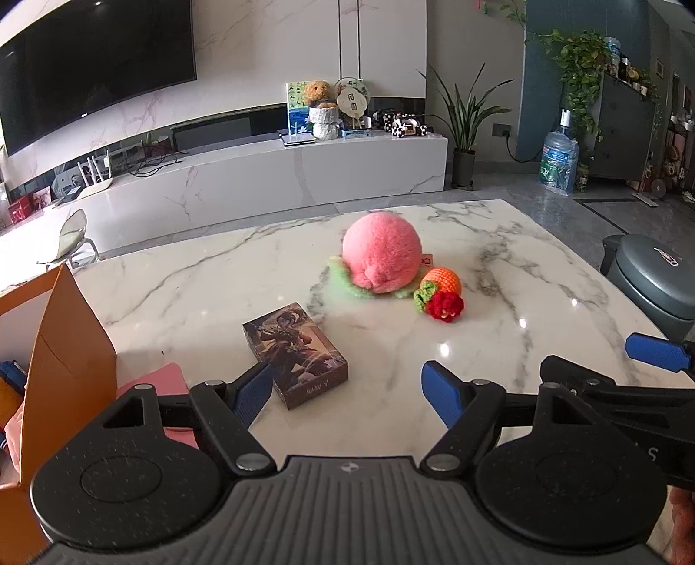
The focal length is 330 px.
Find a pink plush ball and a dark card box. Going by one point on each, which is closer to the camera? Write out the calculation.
Pink plush ball: at (382, 248), depth ≈ 30.1 cm
Dark card box: at (283, 338), depth ≈ 26.1 cm
Depths: 26.1 < 30.1
Closer: dark card box
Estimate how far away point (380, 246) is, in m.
0.301
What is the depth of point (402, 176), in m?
1.546
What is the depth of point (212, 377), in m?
0.257
